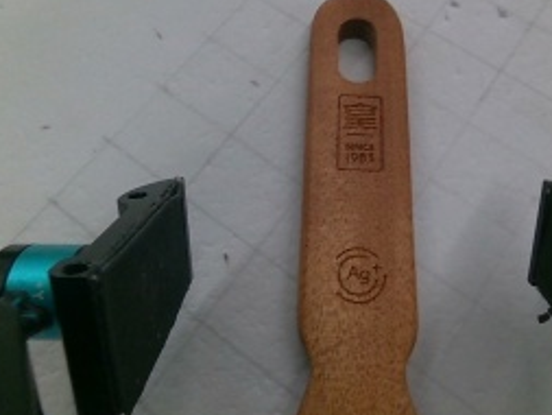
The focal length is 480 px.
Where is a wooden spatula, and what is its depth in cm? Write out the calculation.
Position in the image: (356, 304)
Endpoints: (304, 220), (411, 220)
Size in the image = 411 − 304 = 107 px
Physical size ≈ 2.4 cm
Depth = focal length × physical size / size in the image = 480 × 2.4 / 107 = 10.8 cm
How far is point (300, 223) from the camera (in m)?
0.114
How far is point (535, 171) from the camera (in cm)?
12.0
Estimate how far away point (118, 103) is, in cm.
12.5
